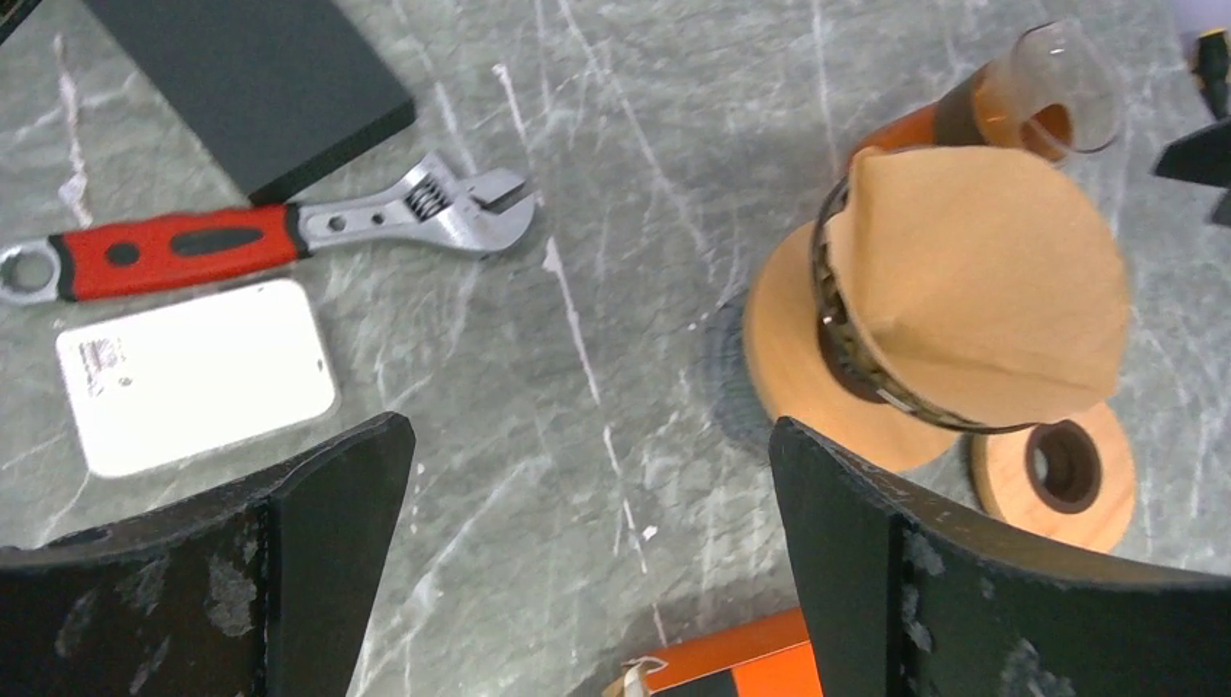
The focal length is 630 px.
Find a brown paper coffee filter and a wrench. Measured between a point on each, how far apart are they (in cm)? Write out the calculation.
Brown paper coffee filter: pixel (976, 262), depth ≈ 23.1 cm
Wrench: pixel (182, 250), depth ≈ 30.0 cm
Difference across the image ≈ 34.4 cm
Depth difference = 30.0 - 23.1 = 6.9 cm
Total distance = sqrt(difference across the image^2 + depth difference^2) = sqrt(34.4^2 + 6.9^2) = 35.1 cm
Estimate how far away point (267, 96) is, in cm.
31.5
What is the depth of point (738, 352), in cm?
38.2
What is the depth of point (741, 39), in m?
0.43
